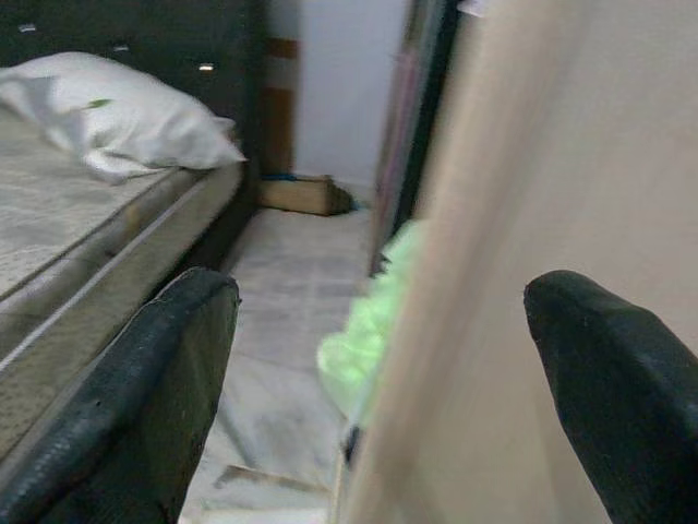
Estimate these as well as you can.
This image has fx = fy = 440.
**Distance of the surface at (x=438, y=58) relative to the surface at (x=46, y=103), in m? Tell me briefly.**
0.960 m

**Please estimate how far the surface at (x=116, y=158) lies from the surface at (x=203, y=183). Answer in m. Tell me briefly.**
They're about 0.216 m apart.

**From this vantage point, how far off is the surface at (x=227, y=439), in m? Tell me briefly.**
0.926 m.

